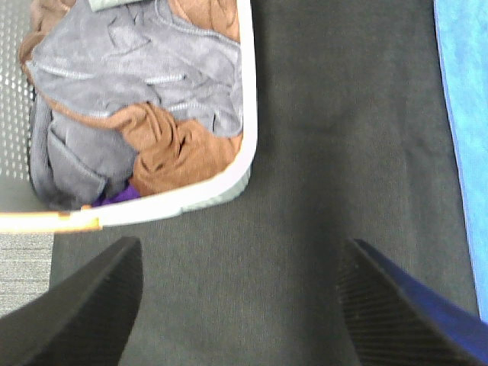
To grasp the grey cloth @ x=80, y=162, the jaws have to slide left.
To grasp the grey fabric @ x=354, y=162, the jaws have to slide right.
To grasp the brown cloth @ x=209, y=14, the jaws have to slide left.
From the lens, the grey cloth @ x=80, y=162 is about 0.401 m away.
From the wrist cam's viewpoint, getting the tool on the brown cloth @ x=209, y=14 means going up.
